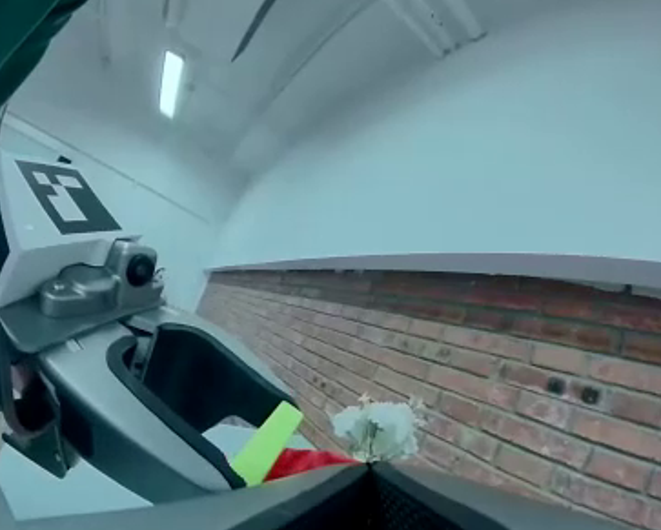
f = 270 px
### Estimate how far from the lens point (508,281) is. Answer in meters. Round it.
Approx. 0.62 meters

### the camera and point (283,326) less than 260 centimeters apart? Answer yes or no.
Yes

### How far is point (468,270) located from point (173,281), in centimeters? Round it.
Approx. 432 centimeters

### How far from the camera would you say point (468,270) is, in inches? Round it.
Approx. 27 inches

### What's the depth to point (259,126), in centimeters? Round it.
Approx. 362 centimeters

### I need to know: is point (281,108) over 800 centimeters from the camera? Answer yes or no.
No

